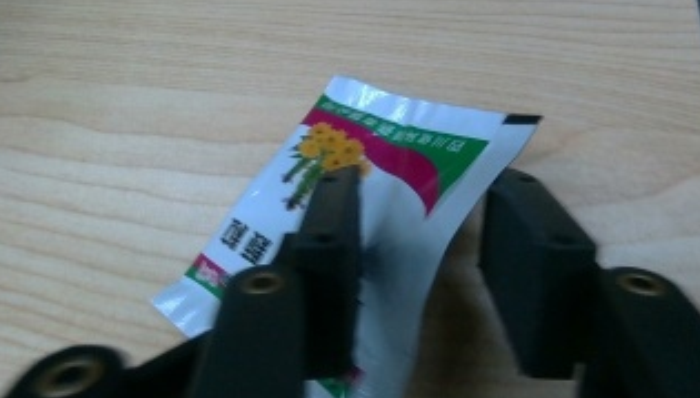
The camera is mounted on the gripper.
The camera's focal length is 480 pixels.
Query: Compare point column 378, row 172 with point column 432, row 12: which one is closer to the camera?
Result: point column 378, row 172
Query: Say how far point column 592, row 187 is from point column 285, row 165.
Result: 8.7 centimeters
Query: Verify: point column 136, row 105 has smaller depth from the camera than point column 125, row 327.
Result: nope
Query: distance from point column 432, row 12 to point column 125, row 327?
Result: 13.8 centimeters
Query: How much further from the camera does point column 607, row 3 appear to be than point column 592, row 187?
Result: 3.0 centimeters
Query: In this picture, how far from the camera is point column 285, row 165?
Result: 14.4 centimeters
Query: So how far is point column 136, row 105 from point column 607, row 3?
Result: 16.4 centimeters
